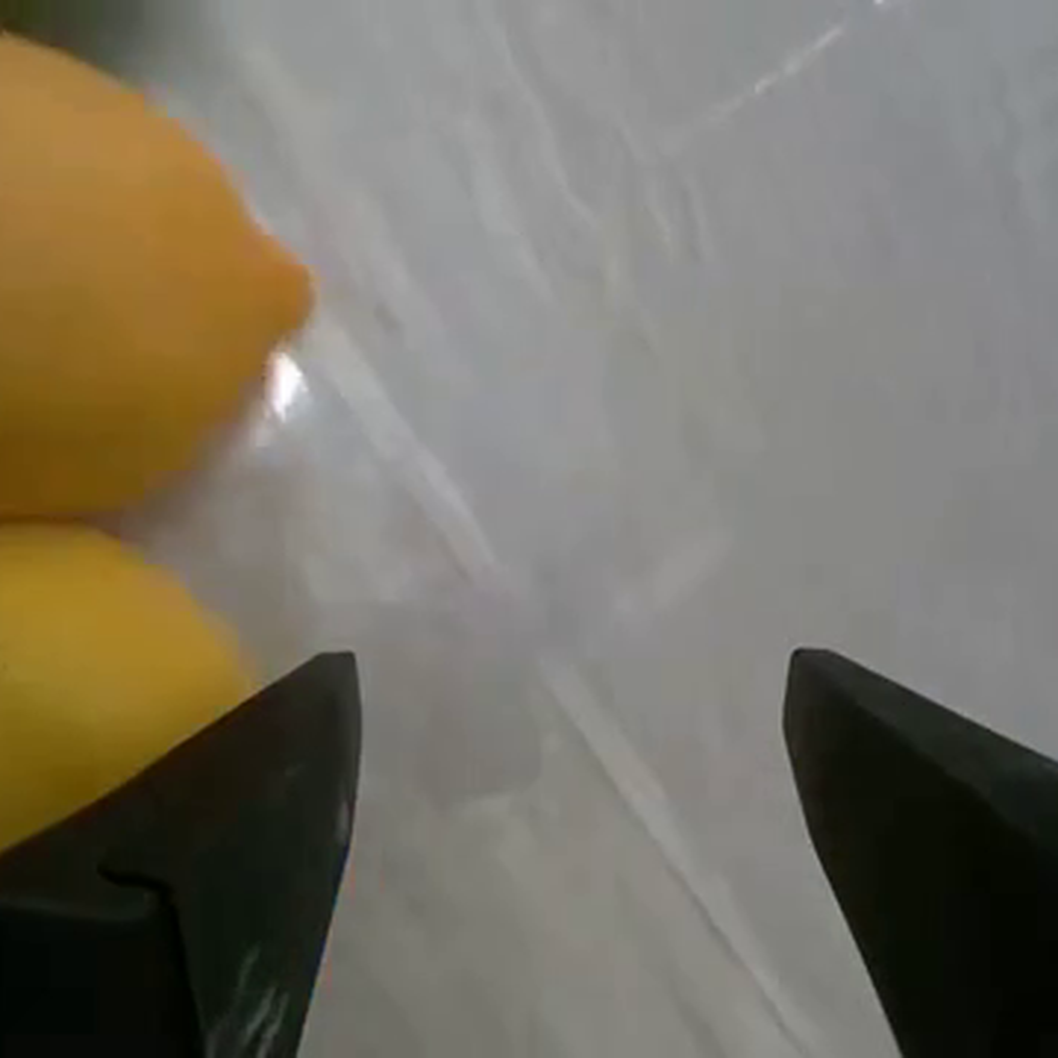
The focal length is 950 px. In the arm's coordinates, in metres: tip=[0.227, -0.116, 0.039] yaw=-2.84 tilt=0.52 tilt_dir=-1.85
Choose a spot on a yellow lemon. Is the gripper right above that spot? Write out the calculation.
Yellow lemon: pixel (7, 662)
Where the gripper would land: (425, 662)
Error right in the image: about -0.060 m
Error up in the image: about 0.004 m
Image right, in the arm's axes = (cos(yaw), sin(yaw)) = (cos(-2.84), sin(-2.84)) = (-0.955, -0.297)
Image up, in the arm's axes = (-sin(yaw), cos(yaw)) = (0.297, -0.955)
Move = error right * image right + error up * image up = -0.060 * (-0.955, -0.297) + 0.004 * (0.297, -0.955) = (0.058, 0.014) m
Target = tip + move = (0.227, -0.116) + (0.058, 0.014) = (0.285, -0.102) m
Length of the move = sqrt(0.058^2 + 0.014^2) = 0.060 m
Lined up (within 0.02 m)? 0.060 >= 0.02, so no
